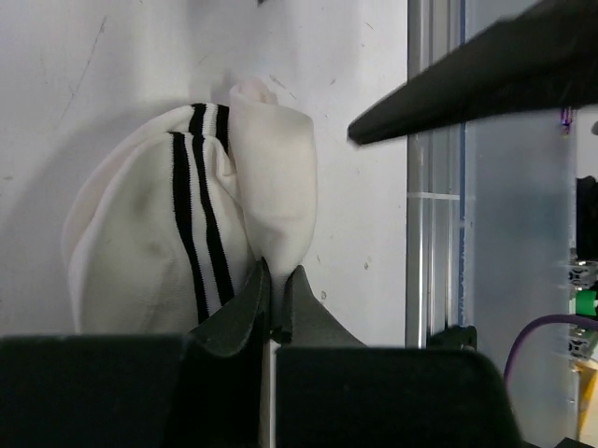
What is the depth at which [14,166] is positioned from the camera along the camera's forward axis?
10.1cm

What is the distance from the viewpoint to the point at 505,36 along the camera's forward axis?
9.6 cm

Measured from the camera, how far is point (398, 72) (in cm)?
23.8

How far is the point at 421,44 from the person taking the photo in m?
0.257

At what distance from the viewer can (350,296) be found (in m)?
0.206

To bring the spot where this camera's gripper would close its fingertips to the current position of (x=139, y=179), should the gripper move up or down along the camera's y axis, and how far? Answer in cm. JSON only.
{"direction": "up", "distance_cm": 3.3}

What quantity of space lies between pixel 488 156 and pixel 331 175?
22.9 centimetres

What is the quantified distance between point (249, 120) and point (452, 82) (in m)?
0.068

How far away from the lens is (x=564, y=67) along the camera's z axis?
0.258 feet

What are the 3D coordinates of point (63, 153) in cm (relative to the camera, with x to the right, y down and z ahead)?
(-7.1, -2.2, 10.9)

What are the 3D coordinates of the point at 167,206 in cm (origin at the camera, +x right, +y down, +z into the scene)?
(-4.4, -0.7, 12.4)

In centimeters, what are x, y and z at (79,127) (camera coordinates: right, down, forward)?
(-6.7, -3.1, 11.2)

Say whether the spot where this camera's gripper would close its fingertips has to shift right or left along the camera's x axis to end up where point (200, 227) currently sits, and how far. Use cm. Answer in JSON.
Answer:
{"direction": "left", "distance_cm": 3.0}

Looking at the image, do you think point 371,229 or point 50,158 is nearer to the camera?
point 50,158

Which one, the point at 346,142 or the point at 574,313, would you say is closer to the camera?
the point at 346,142

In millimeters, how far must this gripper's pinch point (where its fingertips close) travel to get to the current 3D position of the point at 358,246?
73

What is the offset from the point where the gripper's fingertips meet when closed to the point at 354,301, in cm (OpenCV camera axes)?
(3.8, 2.5, 5.9)

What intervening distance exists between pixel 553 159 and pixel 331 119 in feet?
1.594

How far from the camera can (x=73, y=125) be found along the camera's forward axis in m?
0.111

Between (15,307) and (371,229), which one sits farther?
(371,229)

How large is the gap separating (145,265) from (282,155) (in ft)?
0.199

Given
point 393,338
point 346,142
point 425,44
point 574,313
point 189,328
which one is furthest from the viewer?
point 574,313

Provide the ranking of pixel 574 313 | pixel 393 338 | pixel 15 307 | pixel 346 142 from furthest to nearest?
pixel 574 313, pixel 393 338, pixel 346 142, pixel 15 307

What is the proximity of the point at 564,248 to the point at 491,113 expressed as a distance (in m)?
0.620

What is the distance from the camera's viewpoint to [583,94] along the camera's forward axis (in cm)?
8.1

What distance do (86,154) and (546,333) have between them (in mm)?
597

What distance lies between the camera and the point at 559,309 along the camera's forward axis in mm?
560
